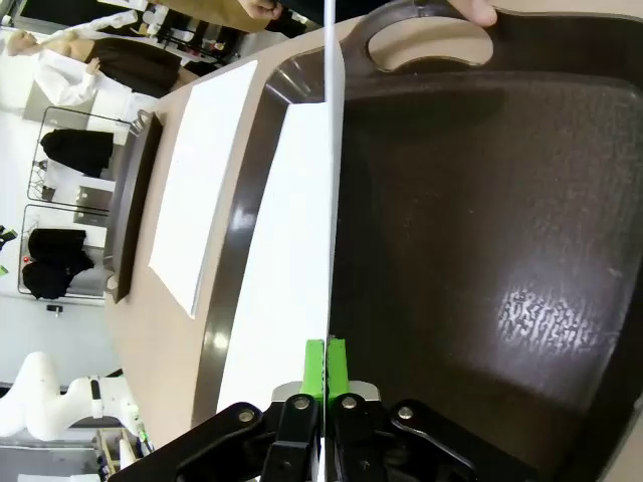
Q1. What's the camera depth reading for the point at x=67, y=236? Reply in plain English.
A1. The depth is 379.5 centimeters.

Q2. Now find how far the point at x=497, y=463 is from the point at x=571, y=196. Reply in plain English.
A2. Somewhere around 10.2 centimeters.

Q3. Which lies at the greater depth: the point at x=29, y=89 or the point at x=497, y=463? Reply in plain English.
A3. That would be the point at x=29, y=89.

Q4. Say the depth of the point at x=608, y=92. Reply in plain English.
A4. Looks like 10.4 centimeters.

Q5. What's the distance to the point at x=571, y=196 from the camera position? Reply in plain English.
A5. I'd estimate 11.8 centimeters.

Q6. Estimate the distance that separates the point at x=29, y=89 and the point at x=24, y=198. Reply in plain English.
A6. ~134.5 centimeters

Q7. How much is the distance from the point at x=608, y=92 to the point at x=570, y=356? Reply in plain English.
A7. Somewhere around 10.6 centimeters.

